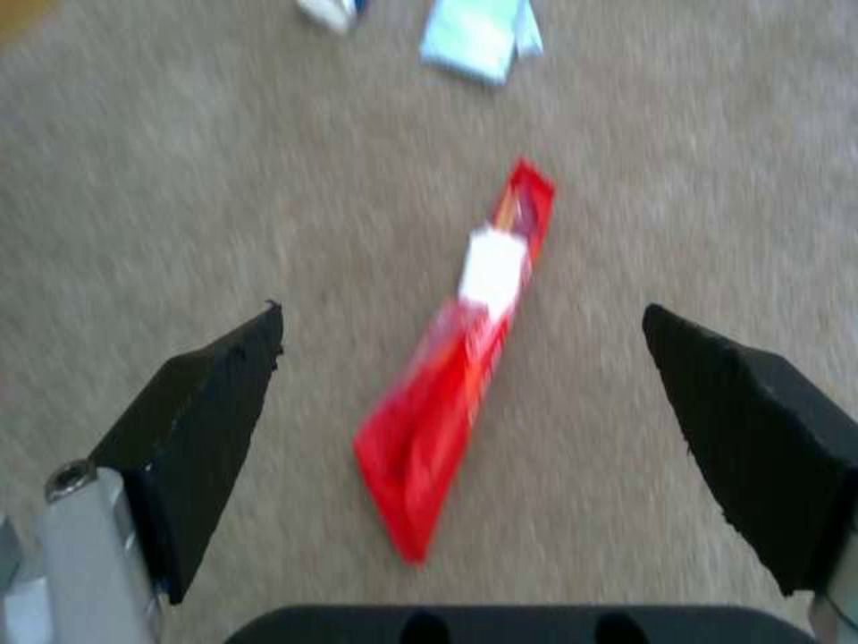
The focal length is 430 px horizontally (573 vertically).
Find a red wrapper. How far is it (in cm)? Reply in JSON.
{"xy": [457, 393], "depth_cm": 25.9}
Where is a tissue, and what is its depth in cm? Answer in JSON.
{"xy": [483, 37], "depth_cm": 38.0}
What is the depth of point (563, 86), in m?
0.37
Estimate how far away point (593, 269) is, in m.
0.32
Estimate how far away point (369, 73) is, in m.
0.40
